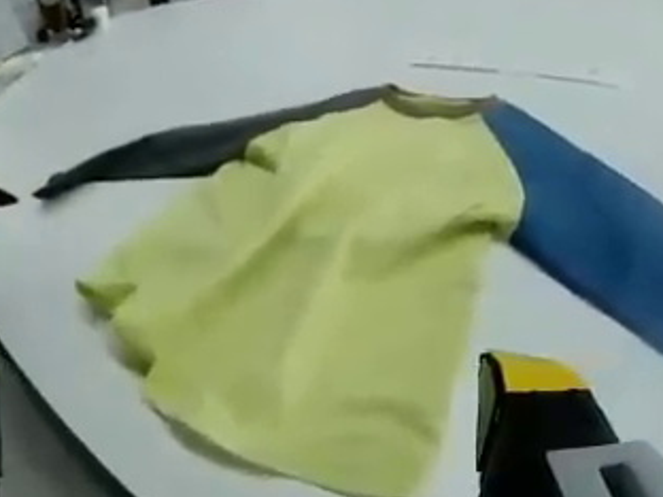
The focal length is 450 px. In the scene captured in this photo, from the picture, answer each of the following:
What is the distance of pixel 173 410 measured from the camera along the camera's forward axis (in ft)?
0.830

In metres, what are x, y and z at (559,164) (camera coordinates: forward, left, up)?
(0.359, -0.206, 0.063)

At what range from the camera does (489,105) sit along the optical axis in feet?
1.461

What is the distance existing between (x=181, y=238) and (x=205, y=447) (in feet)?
0.656

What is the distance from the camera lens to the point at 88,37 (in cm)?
134.6

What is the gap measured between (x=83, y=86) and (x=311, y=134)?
71.5 cm

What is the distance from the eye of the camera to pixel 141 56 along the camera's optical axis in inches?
35.81

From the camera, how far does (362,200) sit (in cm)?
36.8

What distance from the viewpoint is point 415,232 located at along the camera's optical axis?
31.9 centimetres

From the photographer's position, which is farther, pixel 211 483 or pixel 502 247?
pixel 502 247

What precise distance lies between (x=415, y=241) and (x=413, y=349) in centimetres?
8.4

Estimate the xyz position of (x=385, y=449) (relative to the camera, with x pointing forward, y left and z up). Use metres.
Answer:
(0.224, -0.033, -0.108)

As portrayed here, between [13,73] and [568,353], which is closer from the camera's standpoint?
[568,353]

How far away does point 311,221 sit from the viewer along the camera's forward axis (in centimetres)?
35.5

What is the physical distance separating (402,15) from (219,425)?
0.760 meters

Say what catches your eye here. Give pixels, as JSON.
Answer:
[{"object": "blue sleeve", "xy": [649, 272]}]

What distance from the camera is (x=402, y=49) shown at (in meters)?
0.621

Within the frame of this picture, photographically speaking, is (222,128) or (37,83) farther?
(37,83)
